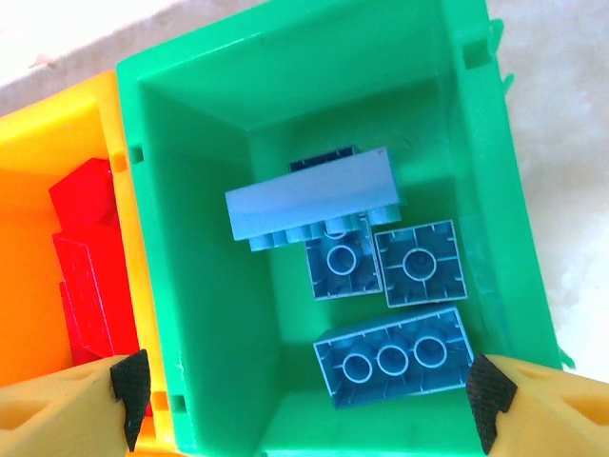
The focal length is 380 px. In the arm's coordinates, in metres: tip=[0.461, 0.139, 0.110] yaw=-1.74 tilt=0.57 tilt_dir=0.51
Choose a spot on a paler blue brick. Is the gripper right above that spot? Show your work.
Paler blue brick: at (314, 200)
Going straight down, the gripper lands at: (377, 303)
Gap right in the image: about -0.011 m
Gap up in the image: about 0.046 m
Image right, in the arm's axes = (cos(yaw), sin(yaw)) = (cos(-1.74), sin(-1.74)) = (-0.168, -0.986)
Image up, in the arm's axes = (-sin(yaw), cos(yaw)) = (0.986, -0.168)
Move = gap right * image right + gap up * image up = -0.011 * (-0.168, -0.986) + 0.046 * (0.986, -0.168) = (0.047, 0.003) m
Target = tip + move = (0.461, 0.139) + (0.047, 0.003) = (0.508, 0.142) m
Distance to move = sqrt(0.047^2 + 0.003^2) = 0.047 m
Lined up (within 0.02 m)? 0.047 >= 0.02, so no
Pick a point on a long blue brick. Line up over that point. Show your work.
Long blue brick: at (395, 362)
Going straight down, the gripper lands at: (377, 303)
Gap right in the image: about 0.011 m
Gap up in the image: about -0.021 m
Image right, in the arm's axes = (cos(yaw), sin(yaw)) = (cos(-1.74), sin(-1.74)) = (-0.168, -0.986)
Image up, in the arm's axes = (-sin(yaw), cos(yaw)) = (0.986, -0.168)
Move = gap right * image right + gap up * image up = 0.011 * (-0.168, -0.986) + (-0.021) * (0.986, -0.168) = (-0.023, -0.007) m
Target = tip + move = (0.461, 0.139) + (-0.023, -0.007) = (0.438, 0.132) m
Distance to move = sqrt((-0.023)^2 + (-0.007)^2) = 0.024 m
Lined up to begin with (within 0.02 m)? 0.024 >= 0.02, so no
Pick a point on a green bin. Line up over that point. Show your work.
Green bin: at (190, 238)
Going straight down, the gripper lands at: (377, 303)
Gap right in the image: about -0.058 m
Gap up in the image: about 0.033 m
Image right, in the arm's axes = (cos(yaw), sin(yaw)) = (cos(-1.74), sin(-1.74)) = (-0.168, -0.986)
Image up, in the arm's axes = (-sin(yaw), cos(yaw)) = (0.986, -0.168)
Move = gap right * image right + gap up * image up = -0.058 * (-0.168, -0.986) + 0.033 * (0.986, -0.168) = (0.042, 0.052) m
Target = tip + move = (0.461, 0.139) + (0.042, 0.052) = (0.503, 0.191) m
Distance to move = sqrt(0.042^2 + 0.052^2) = 0.067 m
Lined up to begin with (within 0.02 m)? 0.067 >= 0.02, so no
